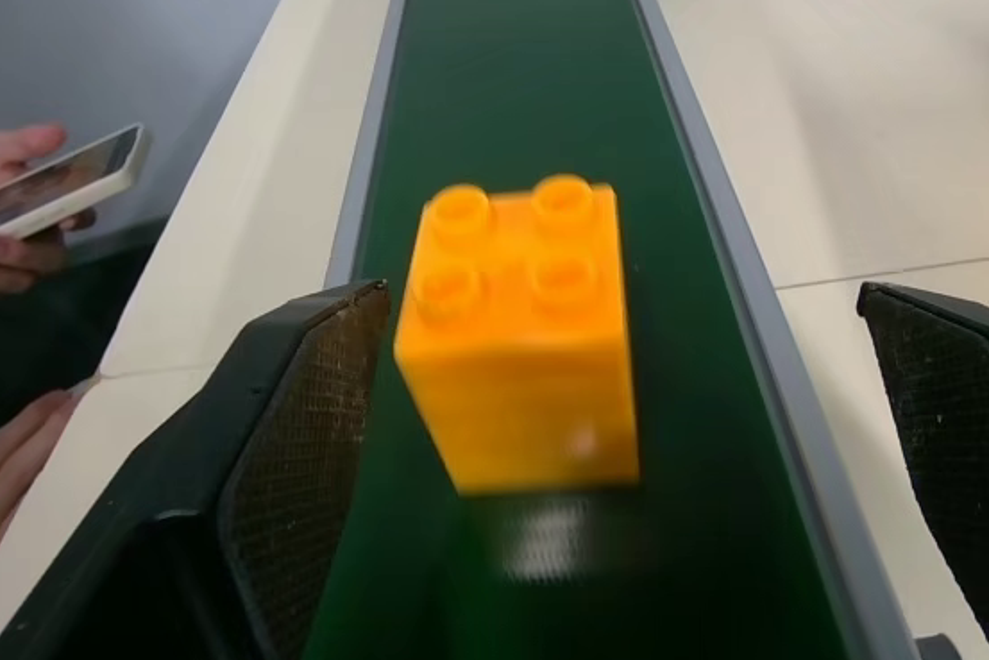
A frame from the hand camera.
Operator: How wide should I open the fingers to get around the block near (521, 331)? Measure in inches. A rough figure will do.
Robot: 1 in.
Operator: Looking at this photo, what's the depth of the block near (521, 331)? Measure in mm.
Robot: 89 mm.
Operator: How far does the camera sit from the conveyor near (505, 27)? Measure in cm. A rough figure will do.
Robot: 22 cm.
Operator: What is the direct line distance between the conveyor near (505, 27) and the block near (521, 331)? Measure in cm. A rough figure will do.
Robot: 15 cm.
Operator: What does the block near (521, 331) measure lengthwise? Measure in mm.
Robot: 45 mm.
